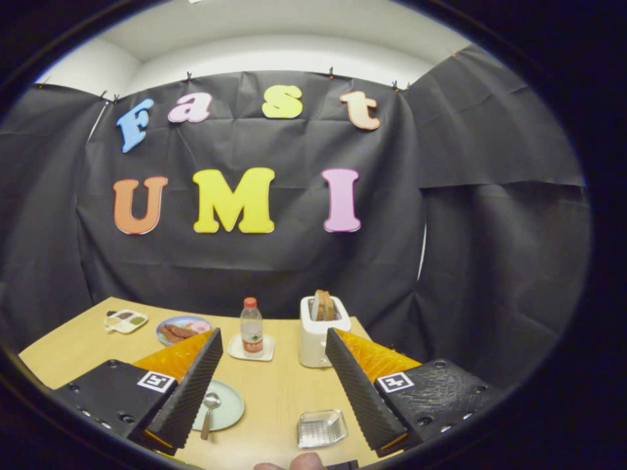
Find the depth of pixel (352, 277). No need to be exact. 93 centimeters.
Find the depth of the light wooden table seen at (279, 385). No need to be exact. 39 centimeters.
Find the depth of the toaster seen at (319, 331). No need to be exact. 45 centimeters.
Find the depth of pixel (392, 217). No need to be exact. 91 centimeters.
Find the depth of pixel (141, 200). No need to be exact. 73 centimeters.
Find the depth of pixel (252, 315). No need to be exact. 46 centimeters.
